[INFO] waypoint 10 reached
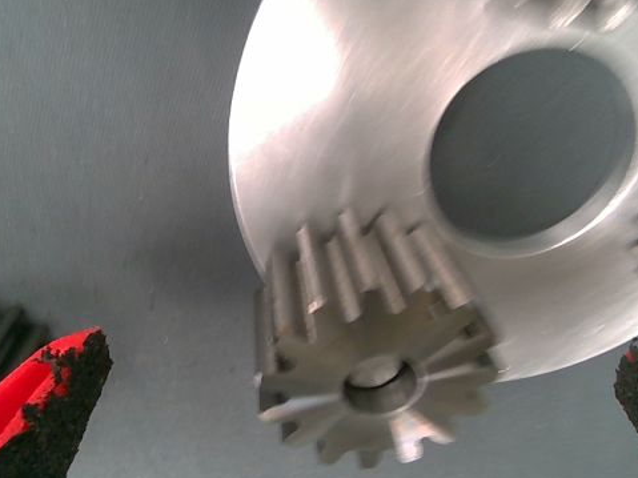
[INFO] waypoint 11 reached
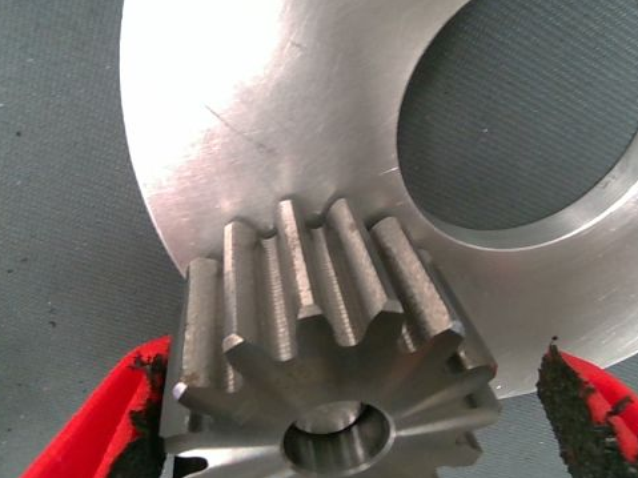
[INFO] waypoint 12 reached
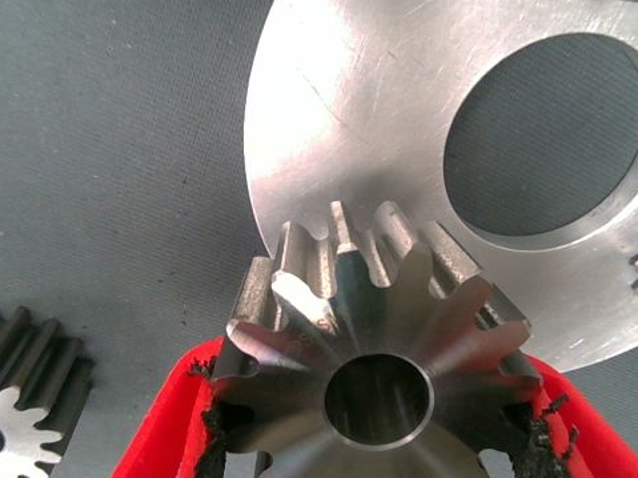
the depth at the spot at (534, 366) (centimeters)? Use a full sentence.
The range from the camera to the spot at (534, 366) is 8 cm.
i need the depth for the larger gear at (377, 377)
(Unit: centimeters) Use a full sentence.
In this image, the depth of the larger gear at (377, 377) is roughly 8 cm.
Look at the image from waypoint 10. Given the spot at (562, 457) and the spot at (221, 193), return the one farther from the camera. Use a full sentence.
When the spot at (562, 457) and the spot at (221, 193) are compared by camera distance, the farther is the spot at (562, 457).
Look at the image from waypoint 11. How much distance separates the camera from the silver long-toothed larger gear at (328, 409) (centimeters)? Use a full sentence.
From where the picture was taken, the silver long-toothed larger gear at (328, 409) is about 8 cm away.
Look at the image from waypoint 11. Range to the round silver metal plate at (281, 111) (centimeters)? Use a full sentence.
From where the picture was taken, the round silver metal plate at (281, 111) is about 8 cm away.
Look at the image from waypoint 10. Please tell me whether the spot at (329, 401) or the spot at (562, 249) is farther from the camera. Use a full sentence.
Checking the spot at (329, 401) against the spot at (562, 249), the farther from the camera turns out to be the spot at (562, 249).
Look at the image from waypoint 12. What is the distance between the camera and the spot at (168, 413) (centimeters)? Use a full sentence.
The spot at (168, 413) lies at roughly 7 cm from the camera.
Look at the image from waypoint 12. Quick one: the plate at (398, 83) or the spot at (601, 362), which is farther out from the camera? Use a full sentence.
As for the spot at (601, 362) and the plate at (398, 83), the farther away is the spot at (601, 362).
